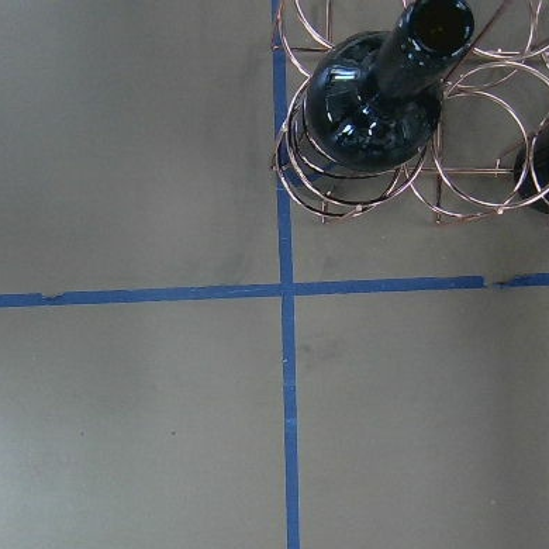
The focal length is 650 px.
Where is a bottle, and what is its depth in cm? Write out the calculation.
Pixel: (373, 90)
Opposite edges: (330, 52), (441, 99)
Apparent size = sqrt((441 - 330)^2 + (99 - 52)^2) = 121 px
Physical size: about 6.2 cm
Depth = focal length * physical size / apparent size = 650 * 6.2 / 121 = 33.3 cm
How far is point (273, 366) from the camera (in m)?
0.509
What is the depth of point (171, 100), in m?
0.493
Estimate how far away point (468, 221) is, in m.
0.503
